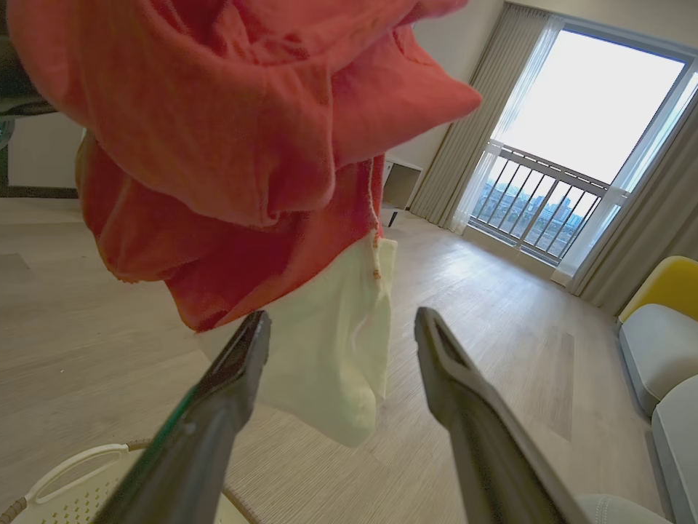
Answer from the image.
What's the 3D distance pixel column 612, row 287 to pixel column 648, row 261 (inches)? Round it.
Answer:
12
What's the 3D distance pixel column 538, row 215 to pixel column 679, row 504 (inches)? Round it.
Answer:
111
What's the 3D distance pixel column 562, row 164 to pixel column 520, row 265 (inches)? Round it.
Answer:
38
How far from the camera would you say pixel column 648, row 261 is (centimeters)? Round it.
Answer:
286
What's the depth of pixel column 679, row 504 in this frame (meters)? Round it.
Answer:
0.94
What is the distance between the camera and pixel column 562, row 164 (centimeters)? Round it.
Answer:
325
